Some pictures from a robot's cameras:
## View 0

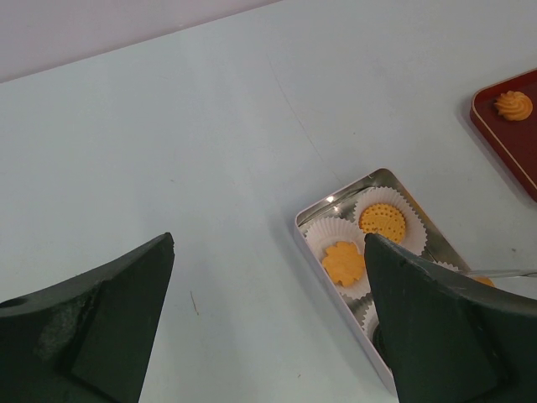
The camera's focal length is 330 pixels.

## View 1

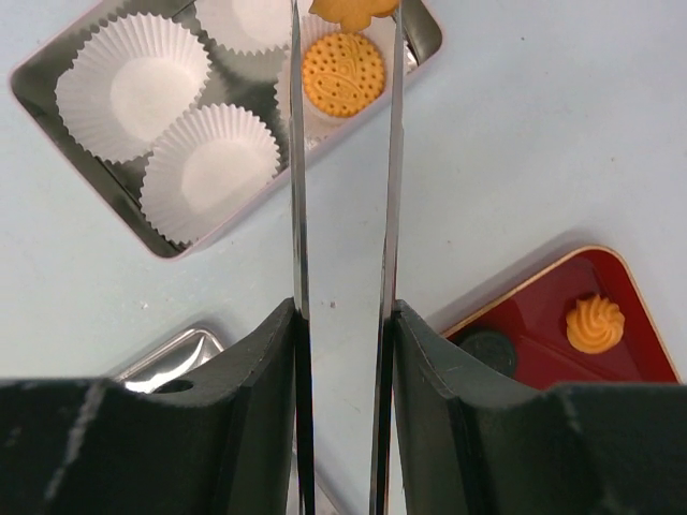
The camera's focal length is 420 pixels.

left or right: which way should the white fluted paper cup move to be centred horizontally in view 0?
left
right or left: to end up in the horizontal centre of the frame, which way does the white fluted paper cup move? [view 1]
right
